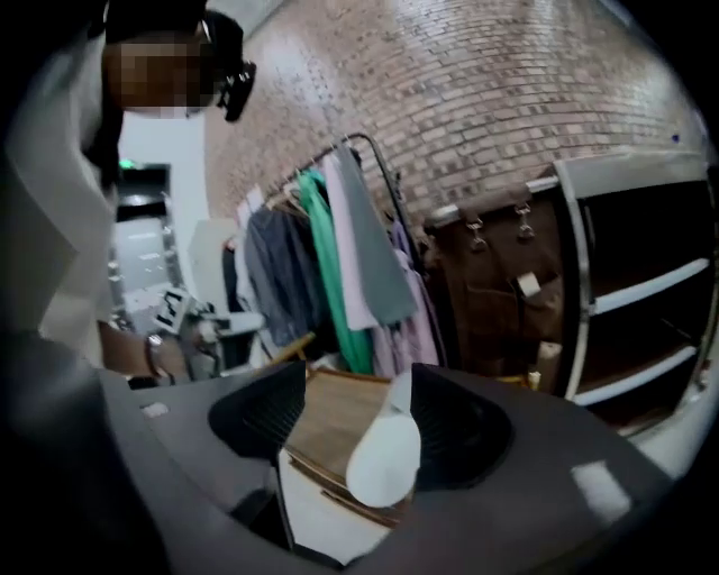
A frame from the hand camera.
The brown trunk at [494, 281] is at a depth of 31.2 cm.
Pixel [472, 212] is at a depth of 28.8 cm.
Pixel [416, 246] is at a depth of 56.1 cm.
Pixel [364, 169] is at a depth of 79.4 cm.
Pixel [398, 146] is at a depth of 68.6 cm.
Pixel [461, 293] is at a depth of 37.5 cm.
